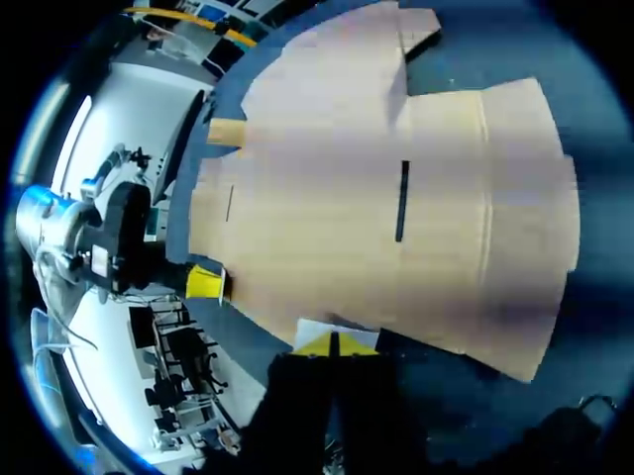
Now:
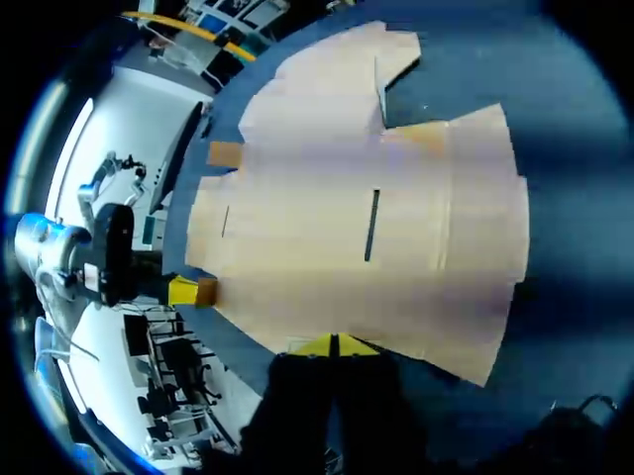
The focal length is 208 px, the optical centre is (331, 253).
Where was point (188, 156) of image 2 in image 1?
[190, 143]
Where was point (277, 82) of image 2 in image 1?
[284, 60]
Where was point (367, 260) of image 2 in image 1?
[398, 241]
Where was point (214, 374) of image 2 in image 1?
[220, 363]
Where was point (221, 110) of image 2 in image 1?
[223, 90]
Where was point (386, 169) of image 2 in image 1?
[416, 142]
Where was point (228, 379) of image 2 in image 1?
[234, 369]
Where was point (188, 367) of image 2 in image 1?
[195, 356]
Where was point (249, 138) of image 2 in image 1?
[252, 115]
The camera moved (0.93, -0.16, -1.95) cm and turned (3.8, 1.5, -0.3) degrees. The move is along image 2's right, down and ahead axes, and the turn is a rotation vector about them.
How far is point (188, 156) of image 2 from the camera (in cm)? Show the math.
In image 1: (190, 143)
Lens distortion: too large to triangulate
Estimated depth ≈ 48.3 cm
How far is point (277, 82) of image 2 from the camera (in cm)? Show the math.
In image 1: (284, 60)
Lens distortion: too large to triangulate
Estimated depth ≈ 22.6 cm
